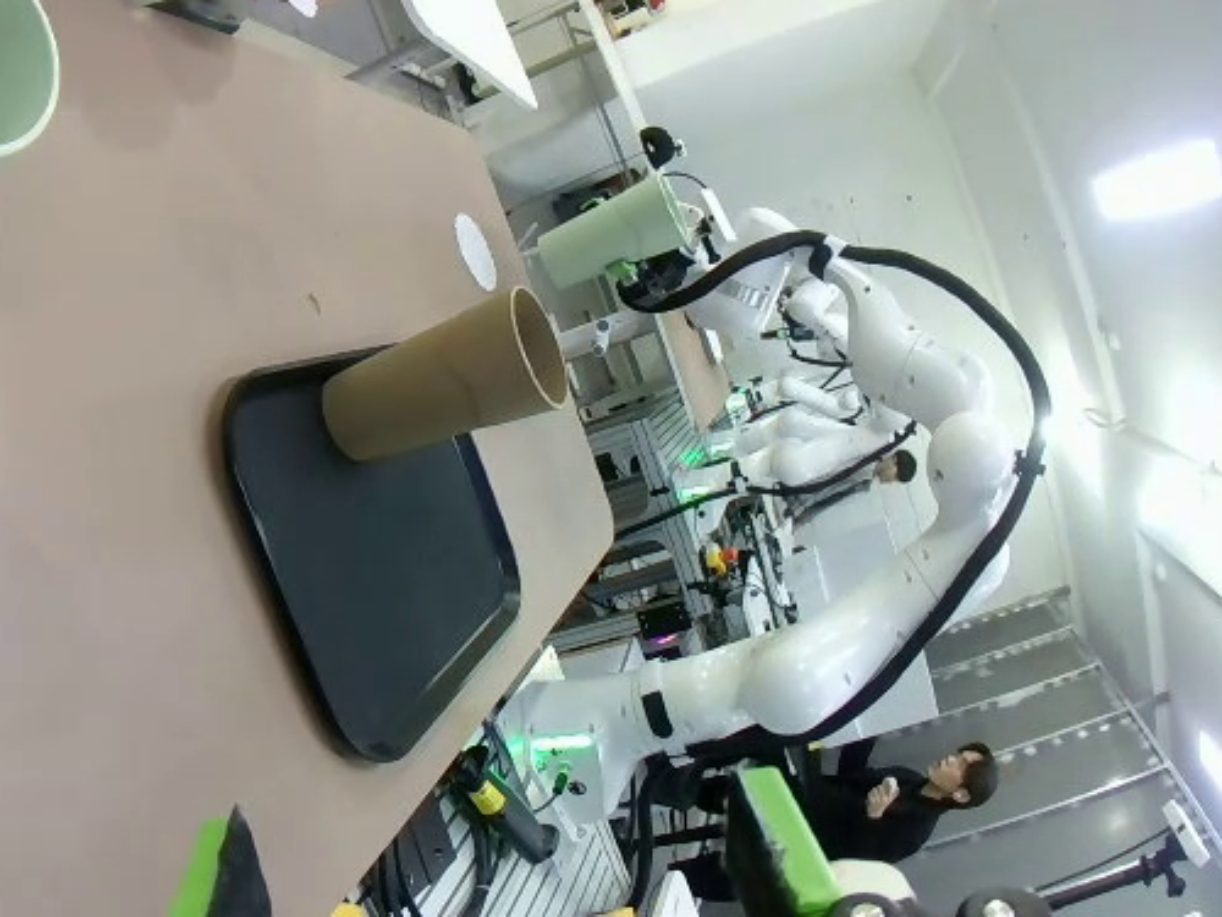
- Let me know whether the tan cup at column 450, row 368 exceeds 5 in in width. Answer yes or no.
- No.
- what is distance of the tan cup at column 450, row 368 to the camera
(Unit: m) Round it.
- 0.56 m.
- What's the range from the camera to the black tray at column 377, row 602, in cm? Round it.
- The camera is 61 cm from the black tray at column 377, row 602.
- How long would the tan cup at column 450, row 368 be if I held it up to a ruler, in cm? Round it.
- My estimate is 17 cm.
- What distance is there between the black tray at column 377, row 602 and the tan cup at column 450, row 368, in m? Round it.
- Somewhere around 0.17 m.
